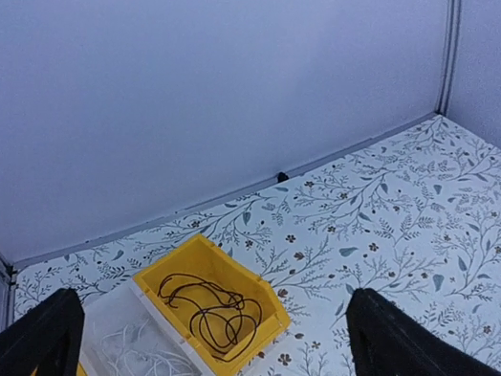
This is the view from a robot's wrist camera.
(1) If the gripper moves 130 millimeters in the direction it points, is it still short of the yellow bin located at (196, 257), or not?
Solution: Yes
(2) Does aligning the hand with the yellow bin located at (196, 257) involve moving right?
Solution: No
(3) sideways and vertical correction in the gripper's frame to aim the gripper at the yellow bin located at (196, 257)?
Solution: Left by 27 millimeters, then down by 260 millimeters
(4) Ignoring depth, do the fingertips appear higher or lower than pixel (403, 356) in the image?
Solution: Higher
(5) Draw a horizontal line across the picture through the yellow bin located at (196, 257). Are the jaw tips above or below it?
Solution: Below
